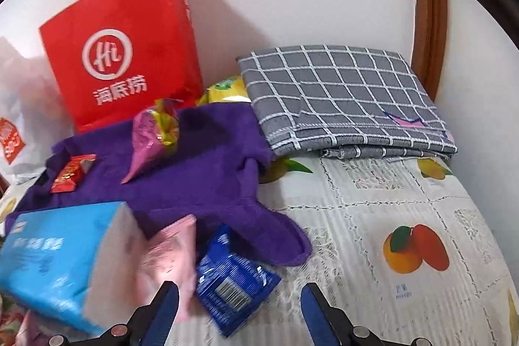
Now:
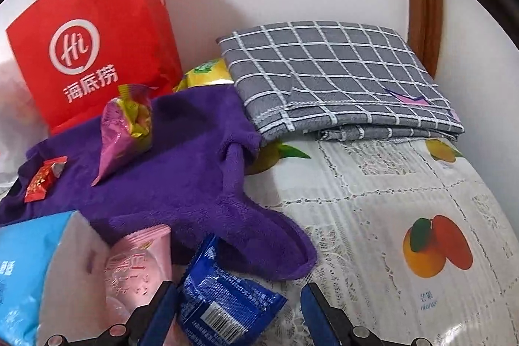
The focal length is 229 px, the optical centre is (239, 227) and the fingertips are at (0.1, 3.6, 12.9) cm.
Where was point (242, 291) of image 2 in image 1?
[249, 271]
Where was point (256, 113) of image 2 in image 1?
[269, 131]
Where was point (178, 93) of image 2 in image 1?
[200, 107]
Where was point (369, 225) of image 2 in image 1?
[356, 229]
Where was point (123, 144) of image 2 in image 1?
[155, 150]
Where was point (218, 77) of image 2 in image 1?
[237, 94]
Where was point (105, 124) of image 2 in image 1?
[137, 131]
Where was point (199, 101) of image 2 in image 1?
[219, 116]
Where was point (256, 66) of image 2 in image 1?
[271, 88]
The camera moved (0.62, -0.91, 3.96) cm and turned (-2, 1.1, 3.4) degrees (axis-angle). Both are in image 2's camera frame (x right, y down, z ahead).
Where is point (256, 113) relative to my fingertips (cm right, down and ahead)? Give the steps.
In image 1: (269, 131)
Lens distortion: too large to triangulate
Depth by eye ≈ 19.4 cm
Right of the camera ≈ 1.6 cm
Down from the camera ≈ -10.6 cm
Offset = (right, down, depth) - fingertips = (1.6, -10.6, 19.4) - (0.1, 3.6, 12.9) = (1.5, -14.2, 6.5) cm
Between the fingers? no
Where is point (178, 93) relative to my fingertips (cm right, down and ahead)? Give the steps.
In image 1: (200, 107)
Lens distortion: too large to triangulate
Depth by eye ≈ 24.6 cm
Right of the camera ≈ -7.7 cm
Down from the camera ≈ -16.8 cm
Offset = (right, down, depth) - fingertips = (-7.7, -16.8, 24.6) - (0.1, 3.6, 12.9) = (-7.8, -20.4, 11.7) cm
Between the fingers? no
